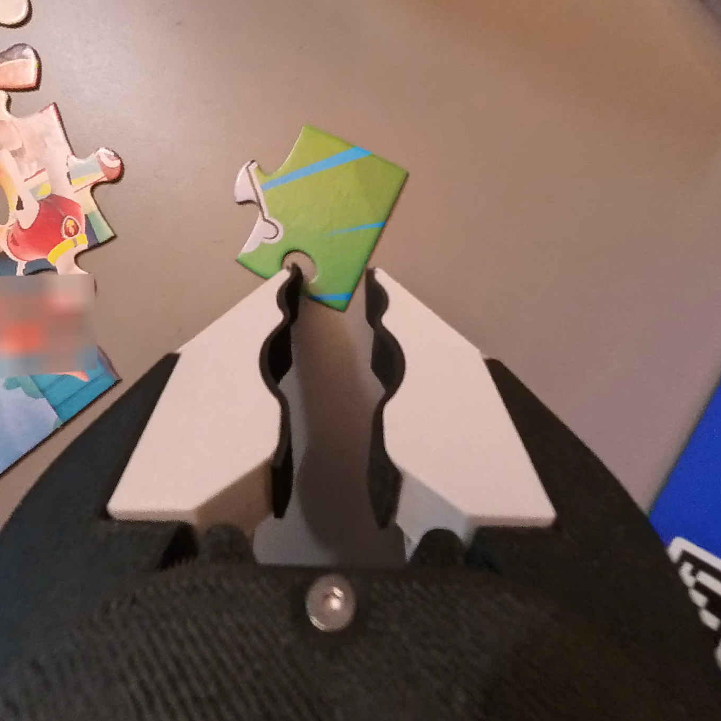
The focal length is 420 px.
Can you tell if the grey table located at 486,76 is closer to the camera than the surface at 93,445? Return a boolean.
False
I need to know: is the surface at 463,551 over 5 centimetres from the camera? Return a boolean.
True
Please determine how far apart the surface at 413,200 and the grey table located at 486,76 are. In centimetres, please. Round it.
6 centimetres.
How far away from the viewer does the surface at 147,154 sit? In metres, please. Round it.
0.15 metres.
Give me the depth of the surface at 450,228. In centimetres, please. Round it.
16 centimetres.
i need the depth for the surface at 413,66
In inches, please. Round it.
6 inches.
